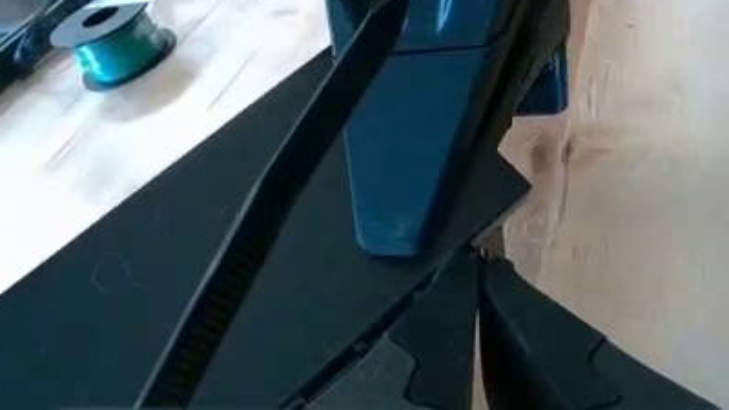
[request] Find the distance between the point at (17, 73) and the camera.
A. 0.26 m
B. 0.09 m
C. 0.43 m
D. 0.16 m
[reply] C
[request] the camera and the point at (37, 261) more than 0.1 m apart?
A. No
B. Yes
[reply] B
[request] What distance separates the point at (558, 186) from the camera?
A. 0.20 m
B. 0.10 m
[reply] A
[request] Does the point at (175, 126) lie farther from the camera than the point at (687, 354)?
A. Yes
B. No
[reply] A
